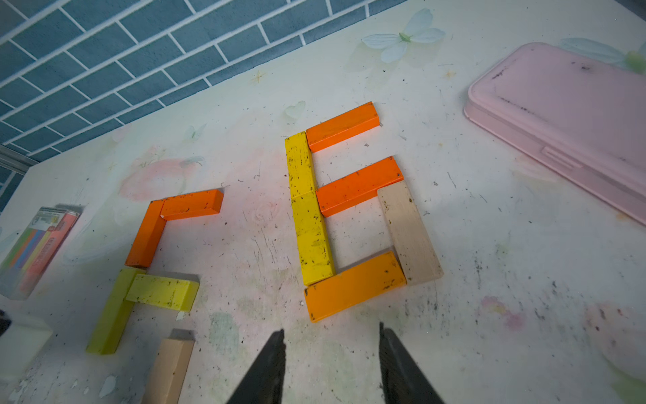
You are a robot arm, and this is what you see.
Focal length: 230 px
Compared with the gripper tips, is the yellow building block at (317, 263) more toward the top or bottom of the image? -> top
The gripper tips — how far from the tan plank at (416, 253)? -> 12.4 cm
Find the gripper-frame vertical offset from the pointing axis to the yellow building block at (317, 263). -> 5.1 cm down
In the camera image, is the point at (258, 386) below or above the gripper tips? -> below
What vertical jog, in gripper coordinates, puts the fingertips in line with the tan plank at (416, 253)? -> 2.9 cm down
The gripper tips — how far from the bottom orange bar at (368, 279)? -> 10.7 cm
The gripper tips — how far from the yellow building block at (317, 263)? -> 12.0 cm
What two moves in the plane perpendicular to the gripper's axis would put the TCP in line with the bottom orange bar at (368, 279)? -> 3.6 cm right and 5.0 cm down
